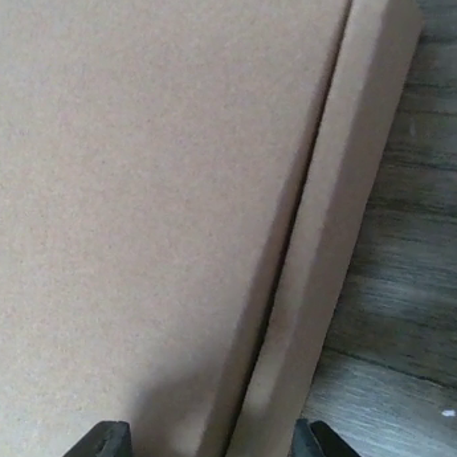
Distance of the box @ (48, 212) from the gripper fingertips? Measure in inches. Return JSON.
{"answer_in": 2.3}

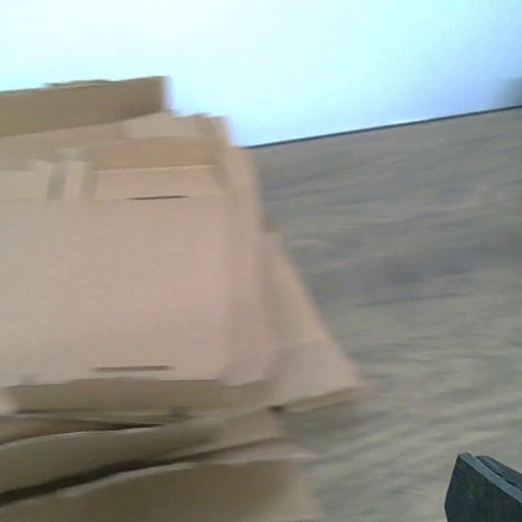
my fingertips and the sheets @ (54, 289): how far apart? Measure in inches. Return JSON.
{"answer_in": 12.5}

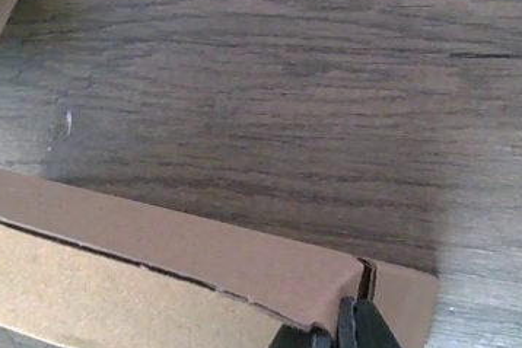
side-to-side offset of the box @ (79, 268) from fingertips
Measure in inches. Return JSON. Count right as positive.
{"right_in": -1.9}

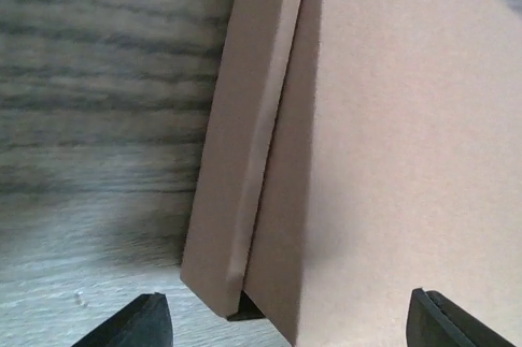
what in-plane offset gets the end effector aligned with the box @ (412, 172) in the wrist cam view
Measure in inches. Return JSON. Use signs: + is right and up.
{"right_in": 1.6, "up_in": 0.4}

